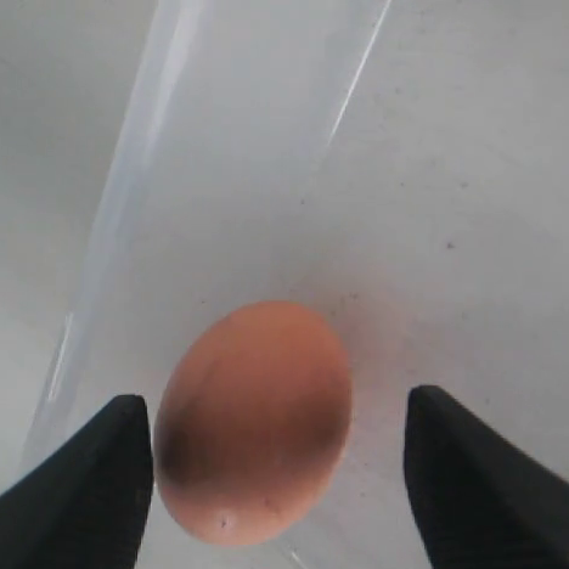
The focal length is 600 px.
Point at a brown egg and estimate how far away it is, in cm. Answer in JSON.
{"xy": [254, 416], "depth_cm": 11.6}
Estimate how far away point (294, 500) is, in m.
0.12
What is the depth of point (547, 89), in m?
0.12
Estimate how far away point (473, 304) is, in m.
0.13
